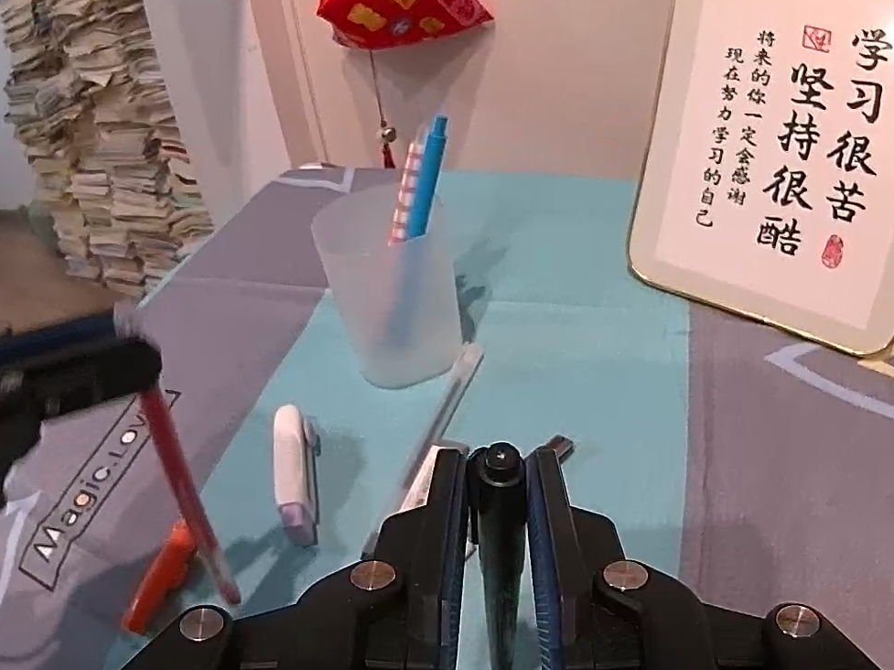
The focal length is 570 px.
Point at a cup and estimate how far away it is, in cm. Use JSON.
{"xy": [396, 297], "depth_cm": 29.0}
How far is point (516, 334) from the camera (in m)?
0.352
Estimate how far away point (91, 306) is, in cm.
131.0
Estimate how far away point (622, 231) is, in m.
0.430
